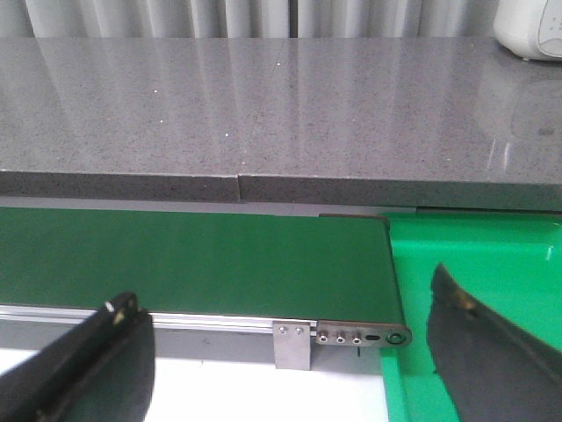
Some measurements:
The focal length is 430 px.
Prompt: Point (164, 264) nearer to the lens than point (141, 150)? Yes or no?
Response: yes

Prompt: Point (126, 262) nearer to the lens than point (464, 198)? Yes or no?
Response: yes

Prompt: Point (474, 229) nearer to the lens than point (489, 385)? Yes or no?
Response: no

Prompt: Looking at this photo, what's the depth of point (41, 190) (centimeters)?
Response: 57.0 cm

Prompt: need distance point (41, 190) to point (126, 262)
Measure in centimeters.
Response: 21.0 cm

